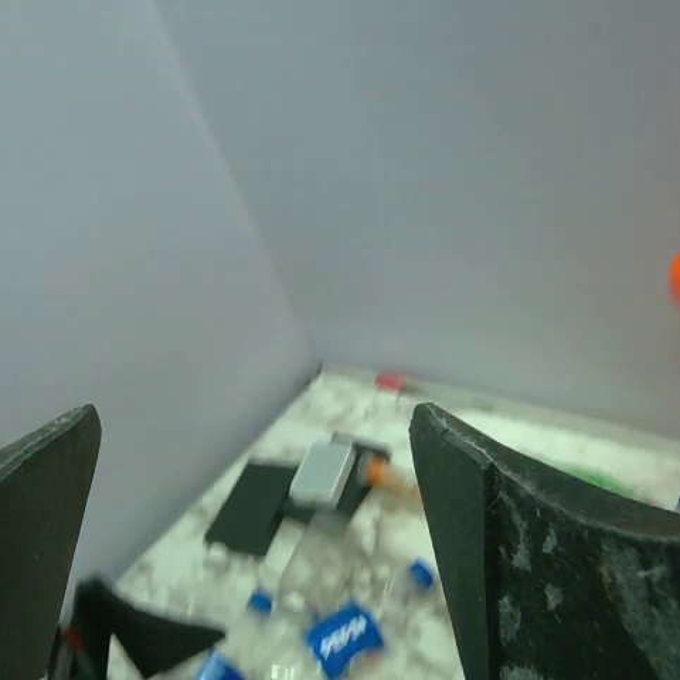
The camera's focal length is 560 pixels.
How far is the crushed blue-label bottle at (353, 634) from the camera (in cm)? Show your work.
Actual span ≈ 7.4 cm
Opposite edges: (315, 657), (374, 622)
Apparent span = √((374 − 315)² + (657 − 622)²) = 69 px
Distance = focal length × actual span / apparent span = 560 × 7.4 / 69 = 60.1 cm
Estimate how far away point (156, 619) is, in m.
0.44
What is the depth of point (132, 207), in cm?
82.6
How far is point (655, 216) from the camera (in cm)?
55.6
